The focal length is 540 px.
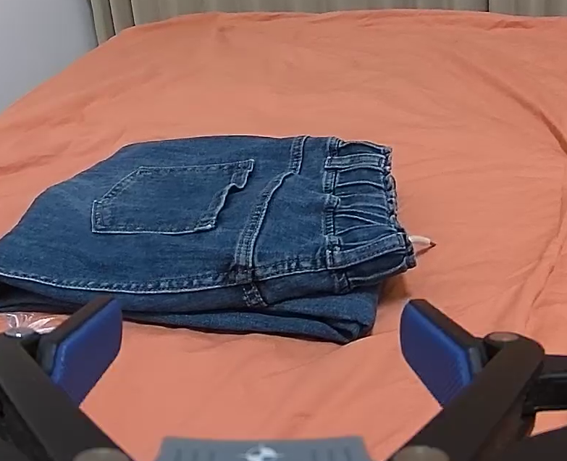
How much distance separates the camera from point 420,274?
417mm

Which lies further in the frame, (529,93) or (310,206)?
(529,93)

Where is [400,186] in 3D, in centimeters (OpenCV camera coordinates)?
(12.0, -4.4, 54.3)

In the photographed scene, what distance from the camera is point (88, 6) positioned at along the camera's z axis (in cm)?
167.6

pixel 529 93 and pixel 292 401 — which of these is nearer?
pixel 292 401

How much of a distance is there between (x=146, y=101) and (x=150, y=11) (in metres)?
1.087

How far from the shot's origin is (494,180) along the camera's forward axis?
0.539m

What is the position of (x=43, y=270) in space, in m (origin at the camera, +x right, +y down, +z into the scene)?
(-0.186, 0.034, 0.390)

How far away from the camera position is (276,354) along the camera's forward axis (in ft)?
1.159

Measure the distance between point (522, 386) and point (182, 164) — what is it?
475 millimetres

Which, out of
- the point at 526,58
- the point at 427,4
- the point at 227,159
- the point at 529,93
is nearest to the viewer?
the point at 227,159

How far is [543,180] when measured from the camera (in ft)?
1.737

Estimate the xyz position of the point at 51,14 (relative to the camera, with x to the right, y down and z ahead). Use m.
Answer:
(-0.739, -0.671, 1.496)

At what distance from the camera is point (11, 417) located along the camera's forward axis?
2.77 inches

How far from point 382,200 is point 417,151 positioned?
20.1 centimetres

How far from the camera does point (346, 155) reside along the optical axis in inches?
18.88

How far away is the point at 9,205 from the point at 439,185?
45.5 cm

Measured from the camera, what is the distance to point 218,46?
96.8cm

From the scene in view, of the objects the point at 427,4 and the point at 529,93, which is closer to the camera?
the point at 529,93

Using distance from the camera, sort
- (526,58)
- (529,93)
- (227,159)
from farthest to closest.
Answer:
(526,58) → (529,93) → (227,159)

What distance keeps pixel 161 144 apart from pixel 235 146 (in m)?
0.088

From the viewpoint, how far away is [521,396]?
77mm

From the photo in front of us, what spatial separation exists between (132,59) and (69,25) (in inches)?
33.97
